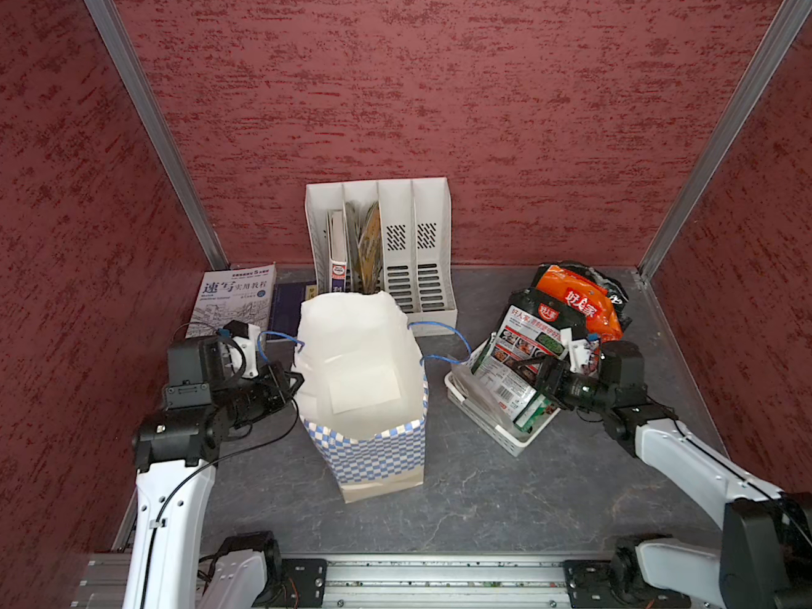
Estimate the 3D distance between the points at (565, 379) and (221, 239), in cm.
94.6
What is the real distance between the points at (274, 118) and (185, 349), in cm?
61.1
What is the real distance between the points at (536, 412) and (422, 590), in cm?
38.7
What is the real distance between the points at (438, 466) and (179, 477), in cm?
54.3
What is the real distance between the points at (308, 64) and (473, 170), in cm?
41.2
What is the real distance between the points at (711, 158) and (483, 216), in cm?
51.5
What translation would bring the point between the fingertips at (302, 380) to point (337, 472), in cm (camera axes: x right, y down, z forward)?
5.6, 15.0, 0.2
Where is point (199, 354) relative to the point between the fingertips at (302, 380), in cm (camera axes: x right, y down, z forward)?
-7.5, -6.2, -19.4
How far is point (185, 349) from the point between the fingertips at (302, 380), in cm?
23.1
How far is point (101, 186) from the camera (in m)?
0.798
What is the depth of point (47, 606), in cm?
68.7
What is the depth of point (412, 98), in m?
0.906
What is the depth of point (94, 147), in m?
0.780
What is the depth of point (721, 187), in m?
0.985
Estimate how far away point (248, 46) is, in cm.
83.1
